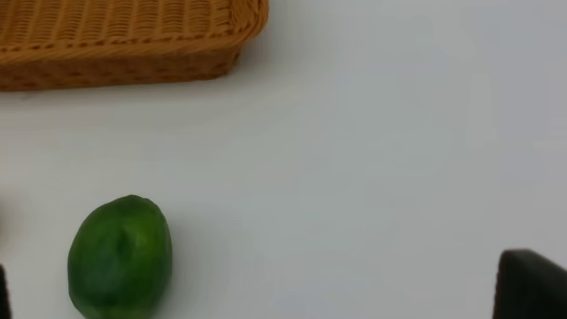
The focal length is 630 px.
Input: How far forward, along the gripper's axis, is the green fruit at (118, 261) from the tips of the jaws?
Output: about 21.6 cm
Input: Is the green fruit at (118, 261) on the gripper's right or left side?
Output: left
